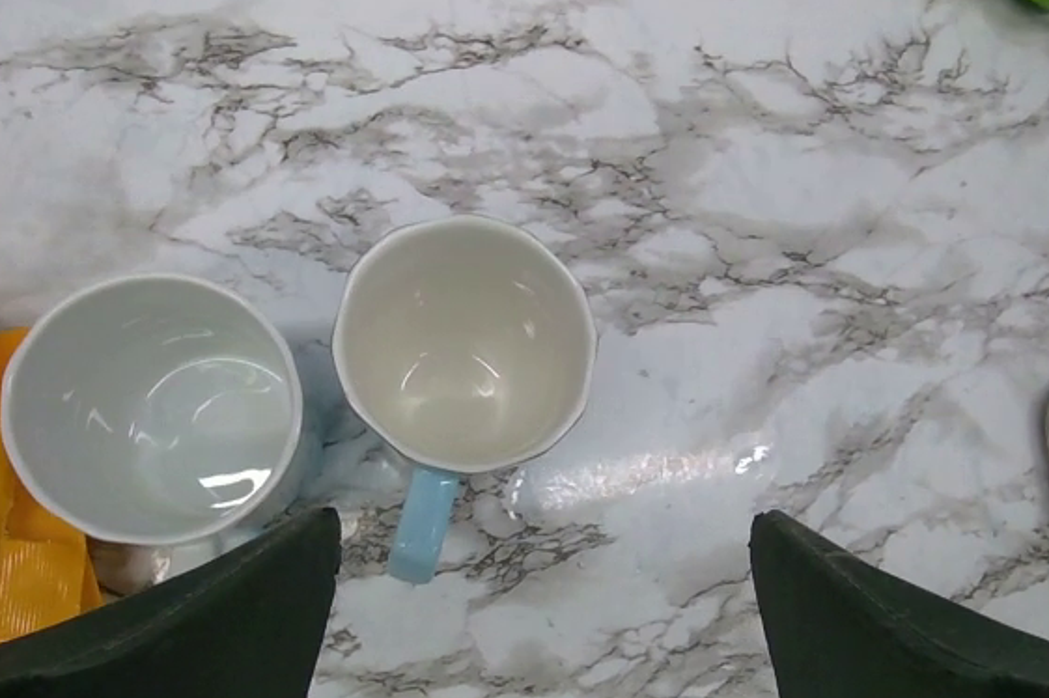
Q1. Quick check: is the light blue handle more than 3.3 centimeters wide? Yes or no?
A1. no

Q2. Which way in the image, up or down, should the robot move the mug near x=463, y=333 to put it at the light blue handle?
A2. down

